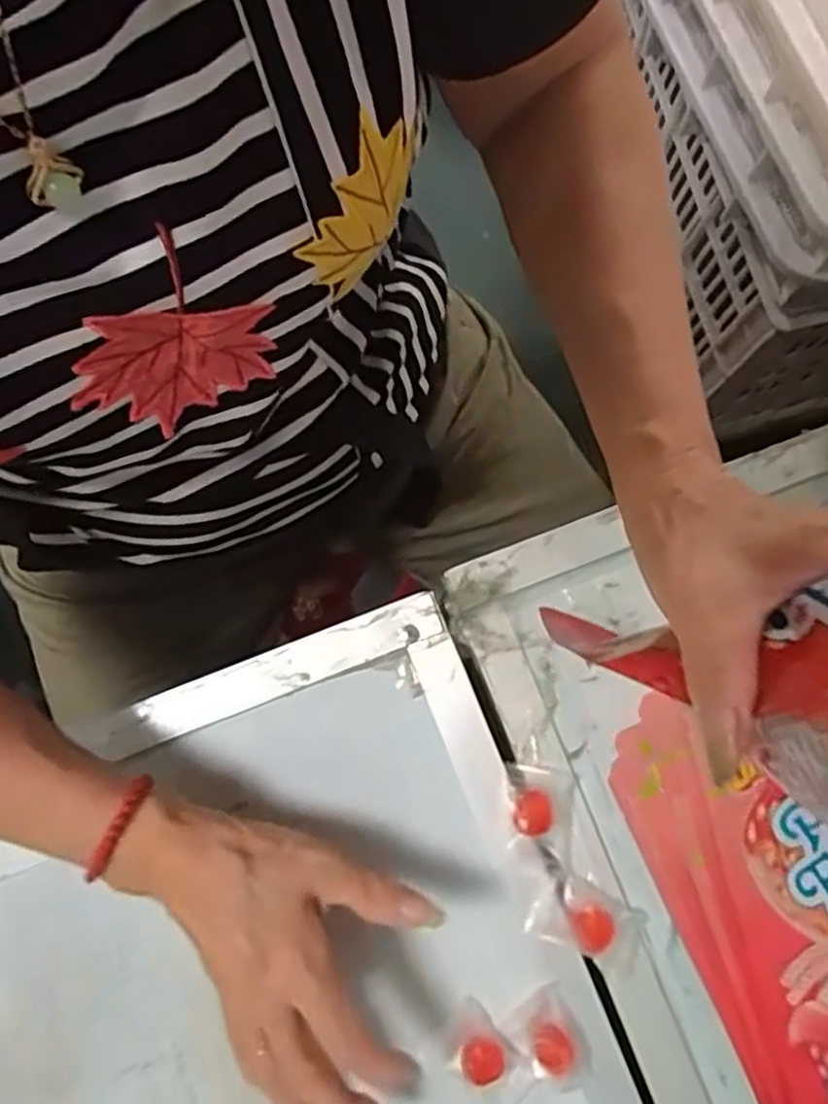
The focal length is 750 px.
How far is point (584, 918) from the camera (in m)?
0.367
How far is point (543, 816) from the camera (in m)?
0.376
